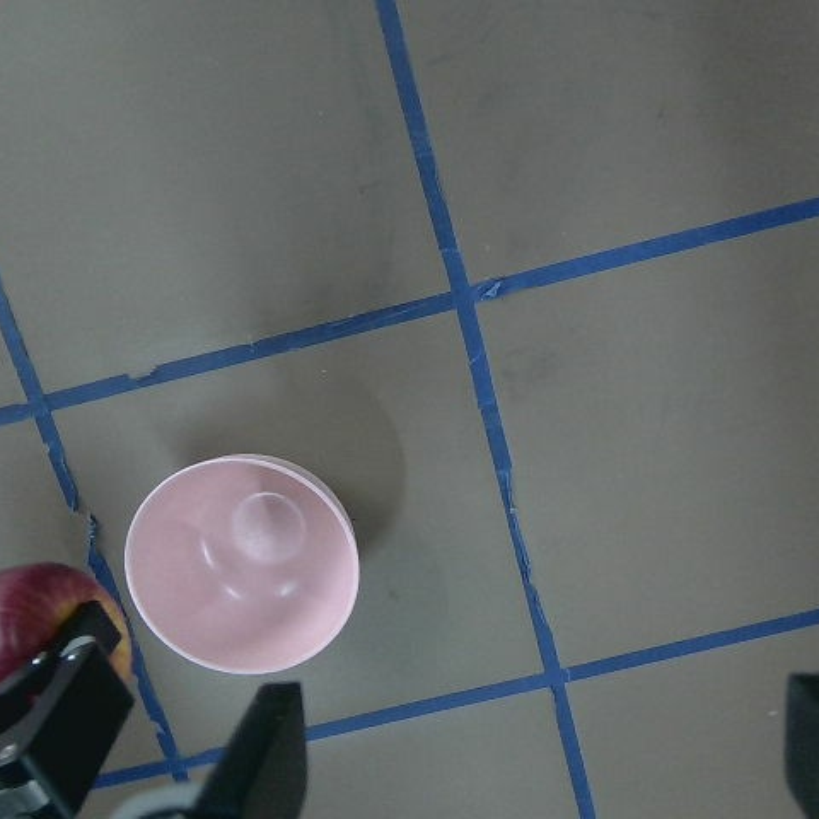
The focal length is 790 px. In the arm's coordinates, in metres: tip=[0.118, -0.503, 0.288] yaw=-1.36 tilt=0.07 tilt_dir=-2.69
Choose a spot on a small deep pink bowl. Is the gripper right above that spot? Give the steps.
Small deep pink bowl: at (241, 545)
Spot straight below the gripper: (497, 427)
Offset right in the picture ≈ -0.151 m
Offset up in the picture ≈ -0.068 m
Picture right, in the arm's axes = (cos(yaw), sin(yaw)) = (cos(-1.36), sin(-1.36)) = (0.209, -0.978)
Picture up, in the arm's axes = (-sin(yaw), cos(yaw)) = (0.978, 0.209)
Move = offset right × picture right + offset up × picture up = -0.151 × (0.209, -0.978) + (-0.068) × (0.978, 0.209) = (-0.098, 0.133) m
New position = tip + move = (0.118, -0.503) + (-0.098, 0.133) = (0.020, -0.370) m
Length of the move = √((-0.098)² + 0.133²) = 0.165 m
Lined up (within 0.02 m)? 0.165 ≥ 0.02, so no
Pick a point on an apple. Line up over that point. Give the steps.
Apple: at (2, 618)
Spot straight below the gripper: (497, 427)
Offset right in the picture ≈ -0.187 m
Offset up in the picture ≈ -0.036 m
Picture right, in the arm's axes = (cos(yaw), sin(yaw)) = (cos(-1.36), sin(-1.36)) = (0.209, -0.978)
Picture up, in the arm's axes = (-sin(yaw), cos(yaw)) = (0.978, 0.209)
Move = offset right × picture right + offset up × picture up = -0.187 × (0.209, -0.978) + (-0.036) × (0.978, 0.209) = (-0.074, 0.175) m
New position = tip + move = (0.118, -0.503) + (-0.074, 0.175) = (0.044, -0.328) m
Length of the move = √((-0.074)² + 0.175²) = 0.190 m
Lined up before the move (within 0.02 m)? 0.190 ≥ 0.02, so no
